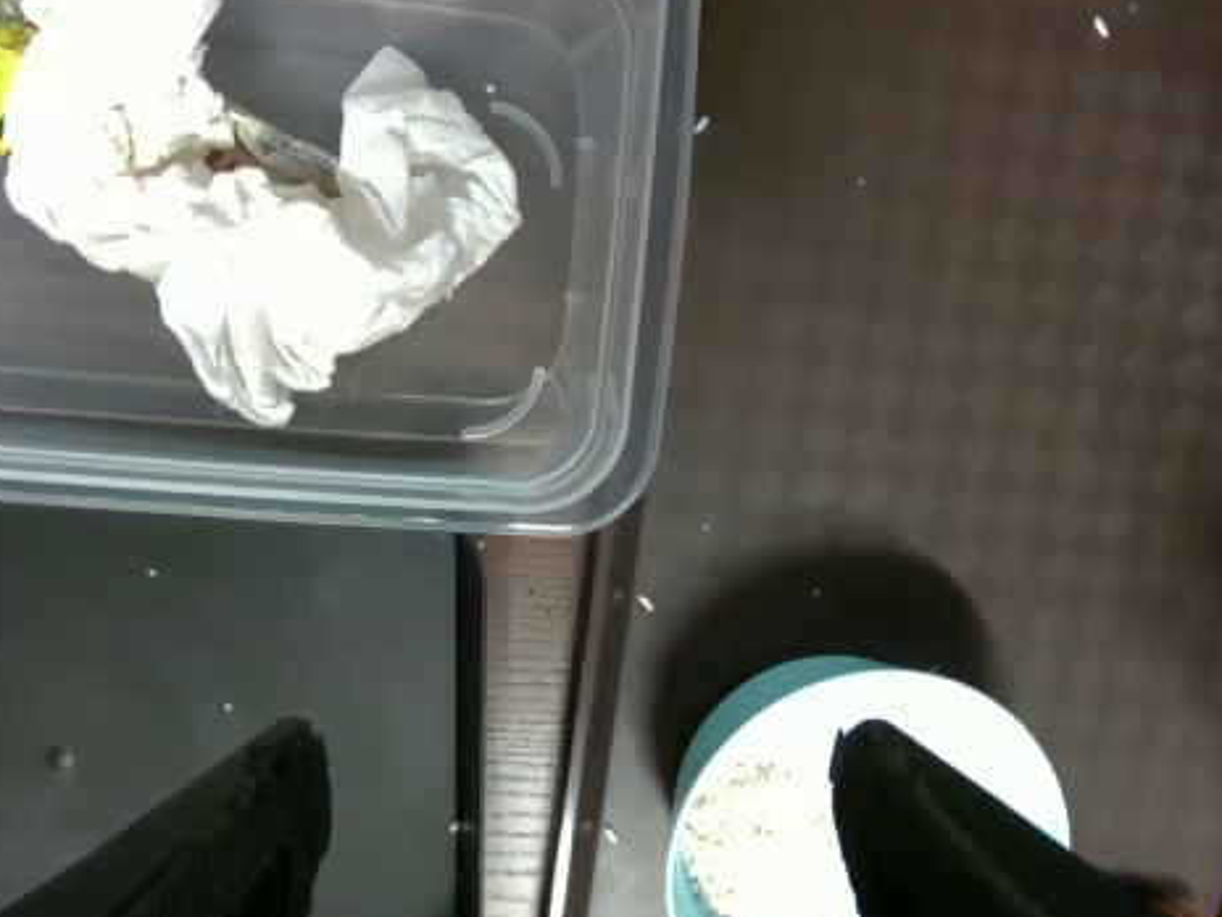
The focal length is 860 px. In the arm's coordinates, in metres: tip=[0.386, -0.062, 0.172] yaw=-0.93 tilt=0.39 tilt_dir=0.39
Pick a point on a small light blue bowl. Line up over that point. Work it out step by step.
Small light blue bowl: pixel (815, 696)
Where the gripper would land: (517, 522)
Gap right in the image ≈ 0.083 m
Gap up in the image ≈ -0.043 m
Image right, in the arm's axes = (cos(yaw), sin(yaw)) = (cos(-0.93), sin(-0.93)) = (0.598, -0.802)
Image up, in the arm's axes = (-sin(yaw), cos(yaw)) = (0.802, 0.598)
Move = gap right * image right + gap up * image up = 0.083 * (0.598, -0.802) + (-0.043) * (0.802, 0.598) = (0.015, -0.092) m
Goal = tip + move = (0.386, -0.062) + (0.015, -0.092) = (0.401, -0.154) m
Distance to move = sqrt(0.015^2 + (-0.092)^2) = 0.093 m
Lined up already (within 0.02 m)? 0.093 >= 0.02, so no
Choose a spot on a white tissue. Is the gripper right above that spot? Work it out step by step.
White tissue: pixel (293, 272)
Where the gripper would land: (517, 522)
Gap right in the image ≈ -0.054 m
Gap up in the image ≈ 0.069 m
Image right, in the arm's axes = (cos(yaw), sin(yaw)) = (cos(-0.93), sin(-0.93)) = (0.598, -0.802)
Image up, in the arm's axes = (-sin(yaw), cos(yaw)) = (0.802, 0.598)
Move = gap right * image right + gap up * image up = -0.054 * (0.598, -0.802) + 0.069 * (0.802, 0.598) = (0.023, 0.085) m
Goal = tip + move = (0.386, -0.062) + (0.023, 0.085) = (0.409, 0.023) m
Distance to move = sqrt(0.023^2 + 0.085^2) = 0.088 m
Lined up (within 0.02 m)? 0.088 >= 0.02, so no
